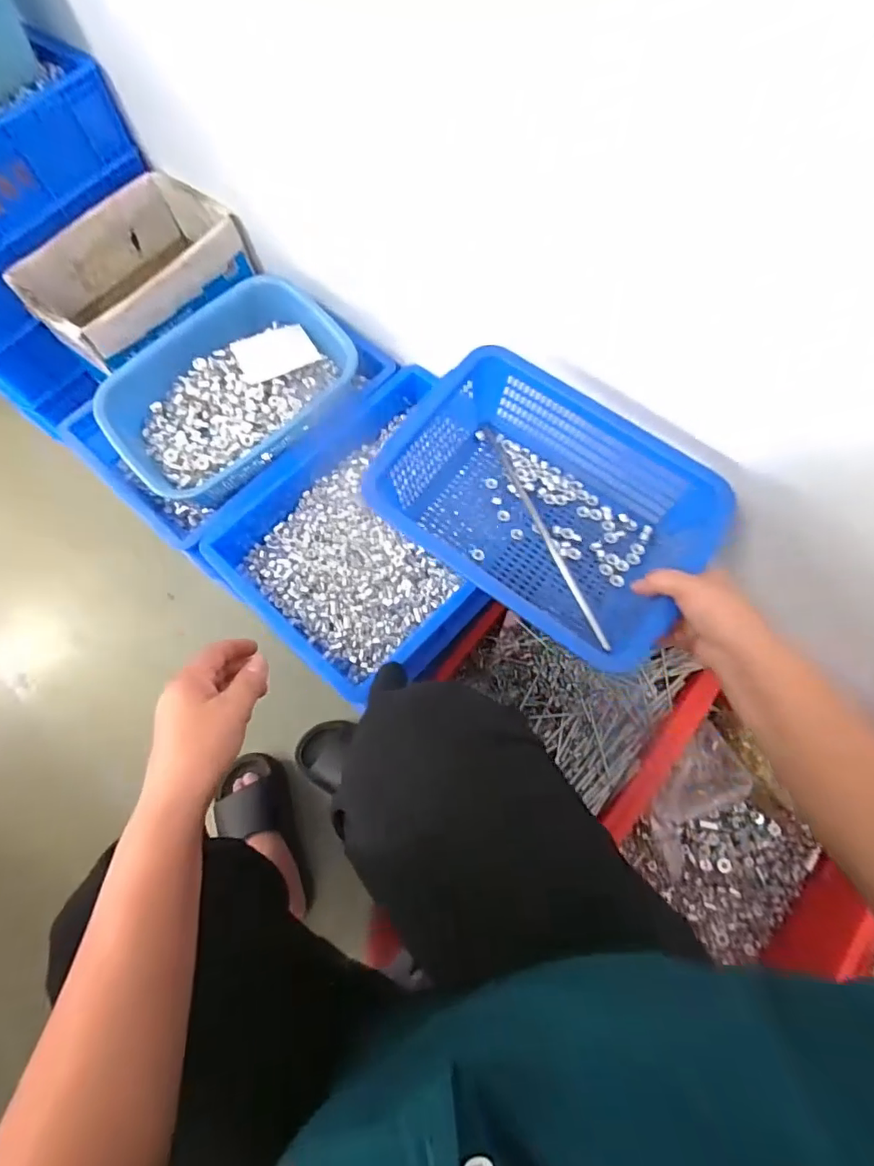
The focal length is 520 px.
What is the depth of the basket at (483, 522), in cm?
54.3
